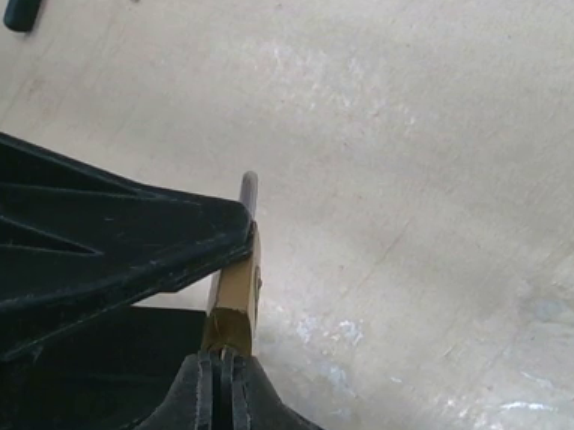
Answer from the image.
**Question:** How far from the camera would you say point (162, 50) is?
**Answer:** Around 362 mm.

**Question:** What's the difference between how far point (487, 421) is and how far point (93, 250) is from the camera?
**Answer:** Around 156 mm.

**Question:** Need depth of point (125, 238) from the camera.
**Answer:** Around 147 mm.

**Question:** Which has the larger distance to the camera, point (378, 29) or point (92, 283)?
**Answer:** Point (378, 29).

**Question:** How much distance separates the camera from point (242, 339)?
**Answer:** Around 152 mm.

